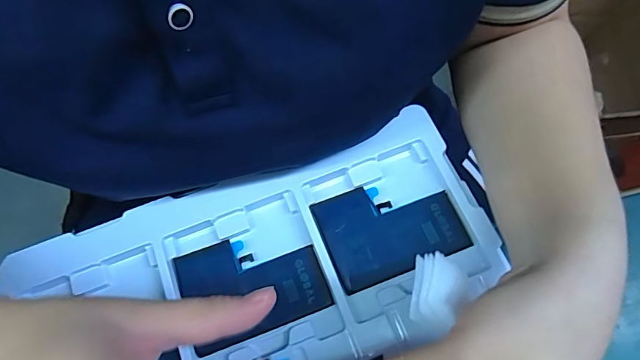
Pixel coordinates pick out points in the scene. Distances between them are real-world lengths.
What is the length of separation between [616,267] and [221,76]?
201 mm

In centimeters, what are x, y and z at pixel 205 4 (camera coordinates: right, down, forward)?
(-5.2, -7.9, 19.8)

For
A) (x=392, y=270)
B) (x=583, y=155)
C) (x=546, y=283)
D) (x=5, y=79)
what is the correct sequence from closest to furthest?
(x=546, y=283)
(x=5, y=79)
(x=583, y=155)
(x=392, y=270)

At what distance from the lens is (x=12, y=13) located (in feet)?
0.598

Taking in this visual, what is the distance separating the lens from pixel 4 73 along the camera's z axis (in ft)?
0.653

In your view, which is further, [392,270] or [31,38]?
[392,270]

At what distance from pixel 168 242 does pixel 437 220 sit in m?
0.184

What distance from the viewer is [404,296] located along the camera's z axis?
27.9 cm

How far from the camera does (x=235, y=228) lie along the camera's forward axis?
0.995 feet

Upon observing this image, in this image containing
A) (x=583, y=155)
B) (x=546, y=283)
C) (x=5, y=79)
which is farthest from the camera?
(x=583, y=155)

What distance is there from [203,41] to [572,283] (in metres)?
0.192

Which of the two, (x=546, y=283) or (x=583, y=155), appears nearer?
(x=546, y=283)

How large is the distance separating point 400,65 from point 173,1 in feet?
0.385

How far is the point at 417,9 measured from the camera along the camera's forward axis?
0.710ft

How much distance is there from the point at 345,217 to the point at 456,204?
0.076 metres

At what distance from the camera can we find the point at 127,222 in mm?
300

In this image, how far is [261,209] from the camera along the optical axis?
1.015 feet

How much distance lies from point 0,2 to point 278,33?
116mm

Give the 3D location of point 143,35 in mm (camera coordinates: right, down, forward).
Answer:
(-80, -65, 197)

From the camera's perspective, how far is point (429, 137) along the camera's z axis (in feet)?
1.035

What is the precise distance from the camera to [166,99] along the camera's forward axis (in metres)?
0.225

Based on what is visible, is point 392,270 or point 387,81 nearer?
point 387,81

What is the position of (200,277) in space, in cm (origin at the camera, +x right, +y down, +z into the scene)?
(-8.0, 6.5, 29.3)
